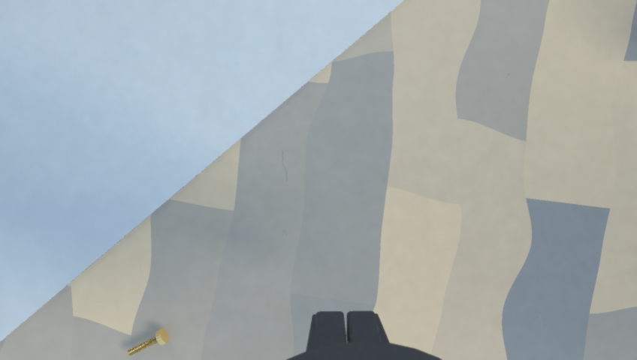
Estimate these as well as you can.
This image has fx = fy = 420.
Taken left-right from the claw, the bolt is located 8.4 centimeters to the left.
From the hand's current position, the spot at (535,117) is to the right.
The gripper's remaining advance to be level with the bolt is 3.0 centimeters.
The side of the gripper that the spot at (393,321) is on is the right.
Measured from the fingertips, the spot at (594,317) is 12.7 centimeters away.
